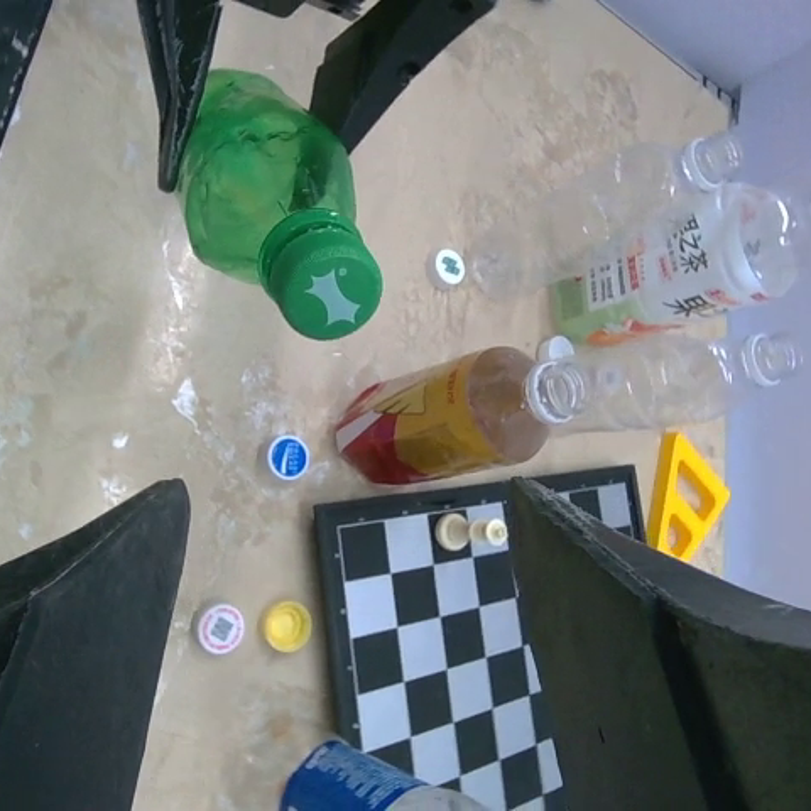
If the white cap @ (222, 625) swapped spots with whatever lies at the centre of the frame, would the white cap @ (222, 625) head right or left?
Right.
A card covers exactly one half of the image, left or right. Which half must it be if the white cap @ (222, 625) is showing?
Right.
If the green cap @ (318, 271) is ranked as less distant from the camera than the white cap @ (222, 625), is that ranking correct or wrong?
Correct.
